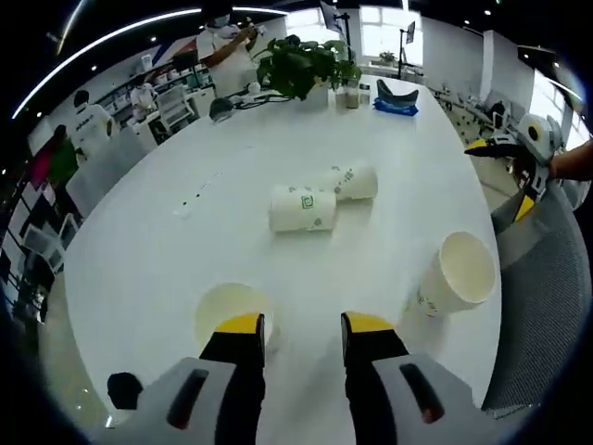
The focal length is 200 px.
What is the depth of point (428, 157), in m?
0.394
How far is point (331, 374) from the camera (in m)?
0.160
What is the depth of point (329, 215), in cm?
24.7
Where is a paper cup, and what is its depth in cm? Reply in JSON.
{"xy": [297, 209], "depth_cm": 24.0}
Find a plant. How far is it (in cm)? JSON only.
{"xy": [297, 65], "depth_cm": 47.3}
